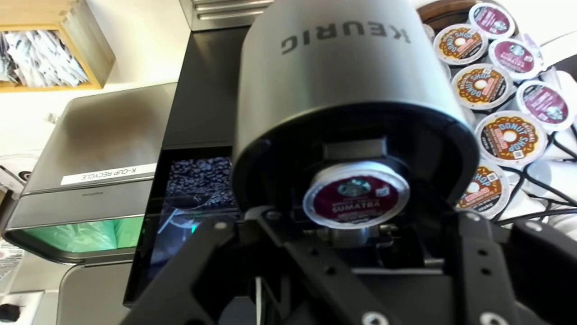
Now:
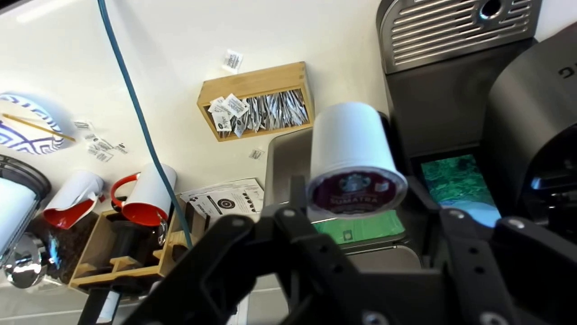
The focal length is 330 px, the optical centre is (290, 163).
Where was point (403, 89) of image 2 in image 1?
[201, 52]
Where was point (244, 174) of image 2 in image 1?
[45, 141]
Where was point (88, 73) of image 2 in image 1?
out of view
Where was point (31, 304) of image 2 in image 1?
out of view
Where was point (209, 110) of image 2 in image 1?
out of view
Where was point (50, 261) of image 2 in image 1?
out of view
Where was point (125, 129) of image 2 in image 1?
out of view
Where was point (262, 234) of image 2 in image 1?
on the gripper
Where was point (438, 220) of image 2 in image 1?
on the gripper
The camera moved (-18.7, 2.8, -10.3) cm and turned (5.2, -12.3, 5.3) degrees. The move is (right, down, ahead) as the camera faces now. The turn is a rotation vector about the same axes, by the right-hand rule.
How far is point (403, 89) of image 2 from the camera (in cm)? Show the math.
Match in image 1: (201, 52)
Lens distortion: small
Corrected for the turn = (201, 52) rotated by (-5.2, 12.3, -5.3) degrees = (267, 93)
Shift in x = 267 - 403 = -136 px
Pixels from centre = 267 - 290 = -23 px
Depth = (focal length × move right - pixels from centre × move ahead) / shift = (330 × (-18.7) - (-23) × (-10.3)) / (-136) = (-6171 - 236.9) / (-136) = -6407.9 / (-136) = 47.1 cm
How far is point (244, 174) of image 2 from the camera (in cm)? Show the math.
Match in image 1: (45, 141)
Lens distortion: small
Corrected for the turn = (45, 141) rotated by (-5.2, 12.3, -5.3) degrees = (141, 189)
Shift in x = 141 - 244 = -103 px
Pixels from centre = 141 - 290 = -149 px
Depth = (focal length × move right - pixels from centre × move ahead) / shift = (330 × (-18.7) - (-149) × (-10.3)) / (-103) = (-6171 - 1534.7) / (-103) = -7705.7 / (-103) = 74.8 cm
